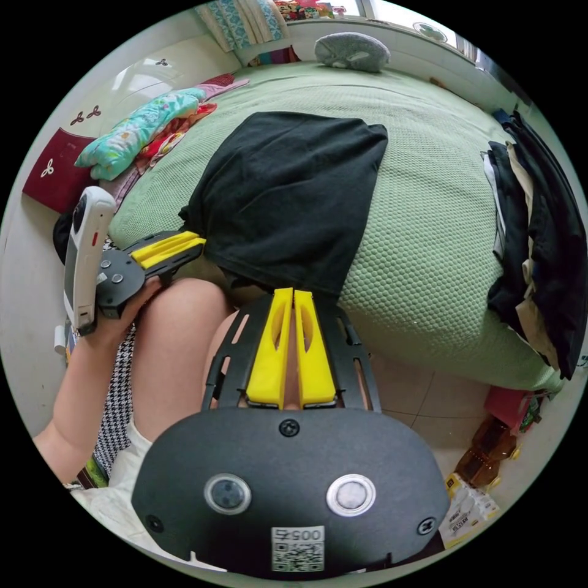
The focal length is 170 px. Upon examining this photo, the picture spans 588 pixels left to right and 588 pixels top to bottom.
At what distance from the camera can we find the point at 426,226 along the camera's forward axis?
17.0 cm

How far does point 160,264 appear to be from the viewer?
16.6 cm

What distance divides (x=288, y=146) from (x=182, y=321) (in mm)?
298

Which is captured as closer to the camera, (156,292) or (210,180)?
(156,292)

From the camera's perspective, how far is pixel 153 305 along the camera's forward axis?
0.161 meters

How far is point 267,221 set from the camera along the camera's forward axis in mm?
204

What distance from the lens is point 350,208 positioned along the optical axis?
7.11 inches

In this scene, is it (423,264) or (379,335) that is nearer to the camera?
(423,264)

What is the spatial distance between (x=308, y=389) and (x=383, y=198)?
0.240 m

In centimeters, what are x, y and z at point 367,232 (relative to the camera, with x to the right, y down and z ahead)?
(8.6, -7.8, 18.6)

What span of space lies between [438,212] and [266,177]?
24.6 cm

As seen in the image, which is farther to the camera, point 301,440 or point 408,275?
point 408,275

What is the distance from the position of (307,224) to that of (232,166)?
162 millimetres

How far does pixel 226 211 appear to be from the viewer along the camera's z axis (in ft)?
0.720

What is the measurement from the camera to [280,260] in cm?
19.5

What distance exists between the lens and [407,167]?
18.8cm

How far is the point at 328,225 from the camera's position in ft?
0.606

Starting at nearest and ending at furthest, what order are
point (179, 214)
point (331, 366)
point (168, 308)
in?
point (331, 366)
point (168, 308)
point (179, 214)

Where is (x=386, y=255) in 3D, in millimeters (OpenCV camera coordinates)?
(106, -48, 179)

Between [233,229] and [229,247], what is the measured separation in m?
0.025

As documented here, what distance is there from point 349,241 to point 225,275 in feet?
0.557

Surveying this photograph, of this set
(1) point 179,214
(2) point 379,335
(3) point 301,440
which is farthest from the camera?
(1) point 179,214

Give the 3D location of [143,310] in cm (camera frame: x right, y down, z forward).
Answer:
(-18.6, 1.6, 15.9)
